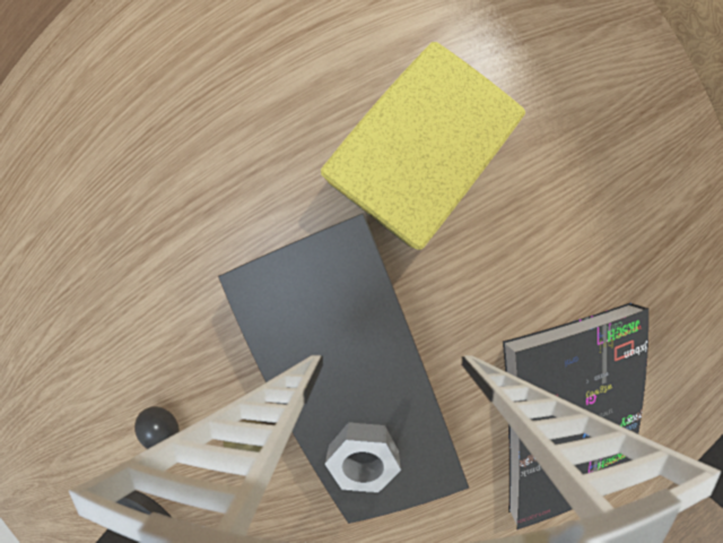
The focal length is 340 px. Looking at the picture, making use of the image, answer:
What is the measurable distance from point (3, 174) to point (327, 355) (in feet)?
1.413

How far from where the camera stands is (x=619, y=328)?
0.203 metres

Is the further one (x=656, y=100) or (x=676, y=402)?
(x=676, y=402)

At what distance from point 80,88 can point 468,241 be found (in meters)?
0.380

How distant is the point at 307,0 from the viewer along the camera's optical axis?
0.691 feet

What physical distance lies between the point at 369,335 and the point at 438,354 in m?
0.071

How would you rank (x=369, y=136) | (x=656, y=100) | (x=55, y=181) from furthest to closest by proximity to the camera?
(x=55, y=181)
(x=656, y=100)
(x=369, y=136)

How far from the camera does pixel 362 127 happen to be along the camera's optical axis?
0.185 metres

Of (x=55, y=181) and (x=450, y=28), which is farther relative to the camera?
(x=55, y=181)

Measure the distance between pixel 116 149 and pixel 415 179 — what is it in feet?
0.806

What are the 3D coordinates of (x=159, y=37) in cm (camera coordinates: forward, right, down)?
(21.6, -17.6, -20.4)

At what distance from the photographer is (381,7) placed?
0.210 meters

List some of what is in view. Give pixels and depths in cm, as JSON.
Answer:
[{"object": "ball", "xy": [155, 425], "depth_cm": 21.6}, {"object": "nut", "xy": [359, 471], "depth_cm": 19.1}, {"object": "book", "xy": [585, 378], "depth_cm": 20.8}, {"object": "sponge", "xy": [423, 145], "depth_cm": 18.5}, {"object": "box", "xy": [363, 361], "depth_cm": 19.2}]

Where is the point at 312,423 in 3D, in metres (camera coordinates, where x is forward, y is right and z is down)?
(0.198, -0.030, 0.094)

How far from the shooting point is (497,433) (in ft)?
0.791

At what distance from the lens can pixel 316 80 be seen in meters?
0.218

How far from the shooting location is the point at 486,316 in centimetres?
23.2

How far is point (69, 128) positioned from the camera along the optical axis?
0.743ft
